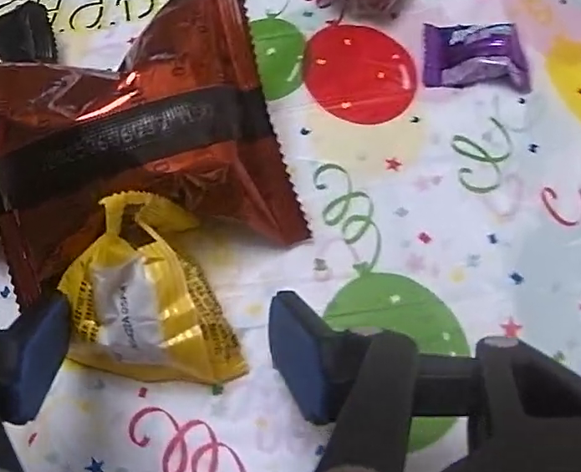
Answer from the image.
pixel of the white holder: not in this picture
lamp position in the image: no lamp in view
depth at the yellow packet seen at (152, 309): 14.7 centimeters
can see the purple candy: yes
